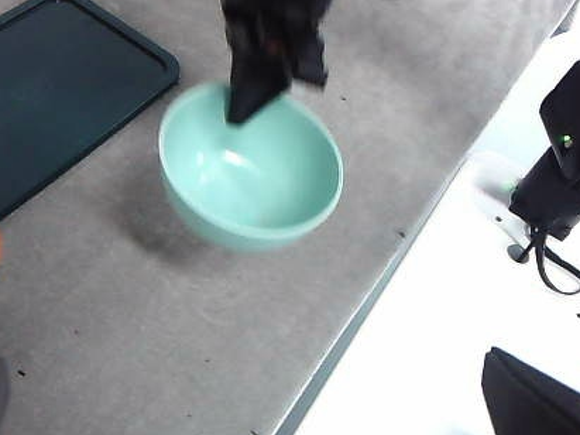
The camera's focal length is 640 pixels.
Query: As seen in the photo, which lies farther from the camera: the bowl near 251,170 or pixel 498,431?
Result: The bowl near 251,170 is farther.
Query: Along the viewing direction, how far away is the plate near 13,92?
Result: Roughly 0.540 m from the viewpoint.
Query: If you measured straight from pixel 38,355 to the plate near 13,92 with a ruler, what would you get?
Result: They're about 0.243 m apart.
Query: Who's farther from the camera here, pixel 202,30 or pixel 38,355?
Result: I'd go with pixel 202,30.
Query: For this photo, is pixel 71,420 or pixel 360,257 closer to the camera?
Result: Pixel 71,420 is closer to the camera.
Query: Not the pixel distance, the real one: how far is the bowl near 251,170 from pixel 71,420?
Result: Around 0.223 m, point to point.
